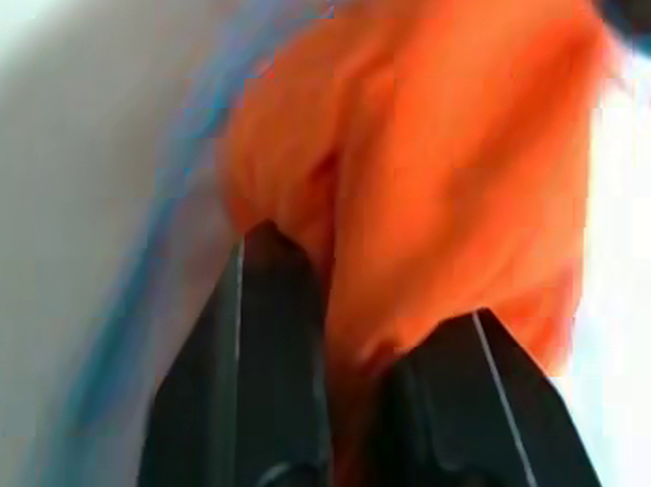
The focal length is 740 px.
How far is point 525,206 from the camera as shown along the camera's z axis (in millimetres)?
77

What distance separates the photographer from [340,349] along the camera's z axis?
0.227ft

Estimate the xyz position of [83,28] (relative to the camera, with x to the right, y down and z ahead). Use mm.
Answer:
(-55, -49, 161)

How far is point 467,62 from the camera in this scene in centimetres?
8.0

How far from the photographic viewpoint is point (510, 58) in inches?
3.29

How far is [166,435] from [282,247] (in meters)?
0.024

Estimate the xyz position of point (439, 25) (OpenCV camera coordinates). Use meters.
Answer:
(0.012, -0.024, 0.080)

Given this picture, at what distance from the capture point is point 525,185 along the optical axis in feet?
0.256

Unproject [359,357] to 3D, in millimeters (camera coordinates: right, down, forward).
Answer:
(3, 10, 69)

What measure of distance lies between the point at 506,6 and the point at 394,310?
40 mm

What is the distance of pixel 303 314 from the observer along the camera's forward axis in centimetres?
6.9

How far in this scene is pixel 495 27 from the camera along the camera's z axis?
83 mm

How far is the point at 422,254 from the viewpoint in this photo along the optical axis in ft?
0.233

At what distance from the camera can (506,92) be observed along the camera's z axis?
0.082m

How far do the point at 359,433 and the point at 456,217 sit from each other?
2.3cm
